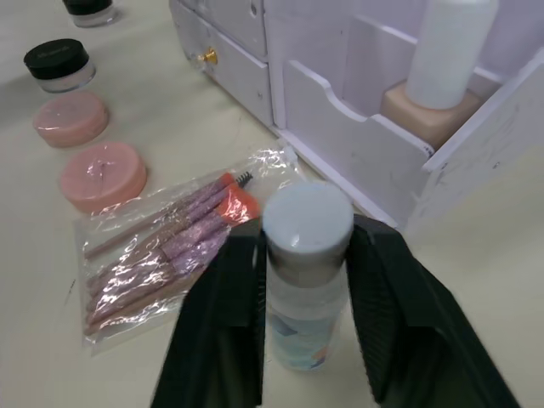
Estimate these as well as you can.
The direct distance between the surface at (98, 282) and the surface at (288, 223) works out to 14.4cm.
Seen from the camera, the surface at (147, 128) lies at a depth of 25.9cm.
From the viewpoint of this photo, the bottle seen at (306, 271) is 8.4cm away.
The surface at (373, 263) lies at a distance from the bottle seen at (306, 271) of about 1.8cm.
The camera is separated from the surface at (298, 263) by 8.1cm.
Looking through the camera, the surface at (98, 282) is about 18.0cm away.
